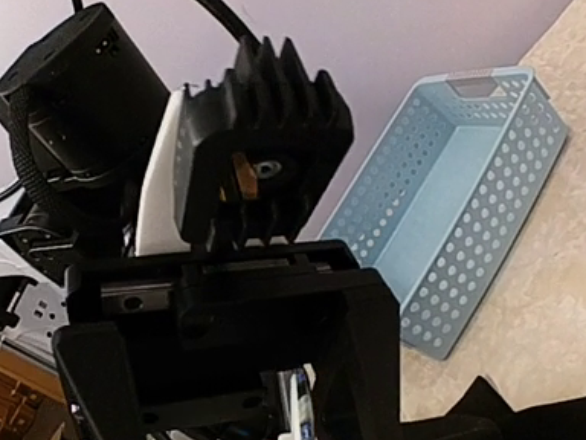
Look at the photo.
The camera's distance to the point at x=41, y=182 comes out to 220 mm.
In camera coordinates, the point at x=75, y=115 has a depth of 183 mm.
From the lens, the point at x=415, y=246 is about 585 mm away.
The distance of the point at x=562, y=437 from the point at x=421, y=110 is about 435 mm.
